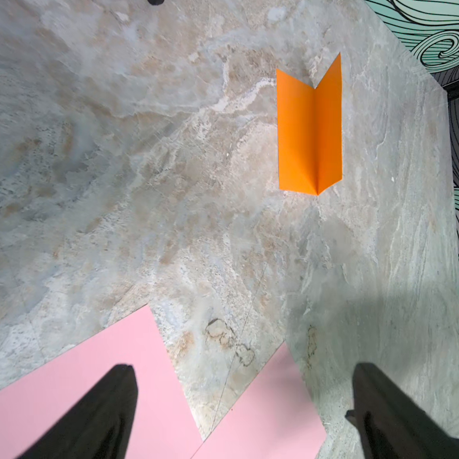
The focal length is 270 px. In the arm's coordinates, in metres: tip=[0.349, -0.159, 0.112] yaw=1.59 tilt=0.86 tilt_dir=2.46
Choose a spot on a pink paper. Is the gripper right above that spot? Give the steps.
Pink paper: at (4, 423)
Going straight down, the gripper lands at: (146, 325)
Error right in the image ≈ -0.070 m
Error up in the image ≈ -0.041 m
Image right, in the arm's axes = (cos(yaw), sin(yaw)) = (cos(1.59), sin(1.59)) = (-0.019, 1.000)
Image up, in the arm's axes = (-sin(yaw), cos(yaw)) = (-1.000, -0.019)
Move = error right · image right + error up · image up = -0.070 · (-0.019, 1.000) + (-0.041) · (-1.000, -0.019) = (0.042, -0.069) m
Goal = tip + move = (0.349, -0.159) + (0.042, -0.069) = (0.391, -0.228) m
Length of the move = √(0.042² + (-0.069)²) = 0.081 m
Lined up (within 0.02 m)? 0.081 ≥ 0.02, so no
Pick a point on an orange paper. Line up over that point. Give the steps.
Orange paper: at (310, 161)
Going straight down, the gripper lands at: (146, 325)
Error right in the image ≈ 0.171 m
Error up in the image ≈ 0.148 m
Image right, in the arm's axes = (cos(yaw), sin(yaw)) = (cos(1.59), sin(1.59)) = (-0.019, 1.000)
Image up, in the arm's axes = (-sin(yaw), cos(yaw)) = (-1.000, -0.019)
Move = error right · image right + error up · image up = 0.171 · (-0.019, 1.000) + 0.148 · (-1.000, -0.019) = (-0.151, 0.168) m
Goal = tip + move = (0.349, -0.159) + (-0.151, 0.168) = (0.198, 0.009) m
Length of the move = √((-0.151)² + 0.168²) = 0.226 m
Already lined up (within 0.02 m)? 0.226 ≥ 0.02, so no
